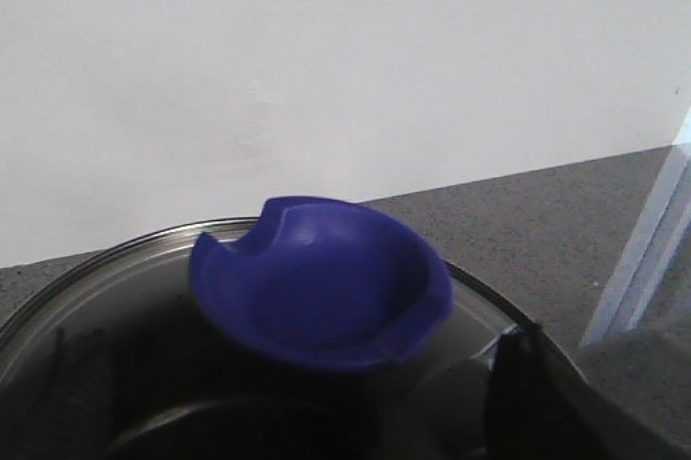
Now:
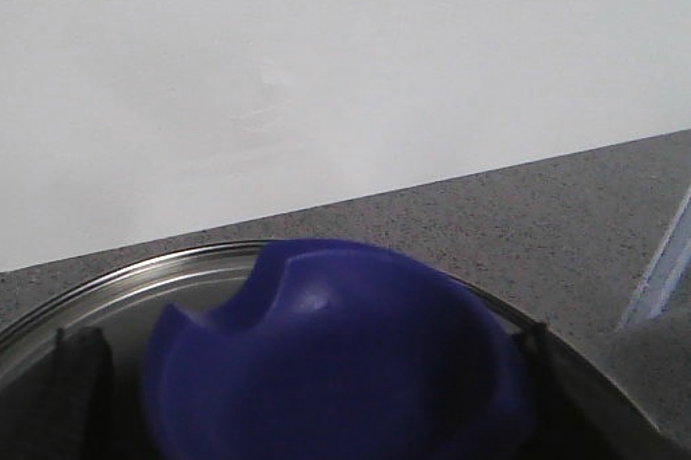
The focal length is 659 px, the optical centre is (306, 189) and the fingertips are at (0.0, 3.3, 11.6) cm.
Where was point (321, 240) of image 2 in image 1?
[309, 197]
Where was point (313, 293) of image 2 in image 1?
[304, 233]
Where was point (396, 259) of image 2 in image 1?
[363, 211]
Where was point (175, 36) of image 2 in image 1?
[176, 60]
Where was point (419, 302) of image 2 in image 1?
[379, 239]
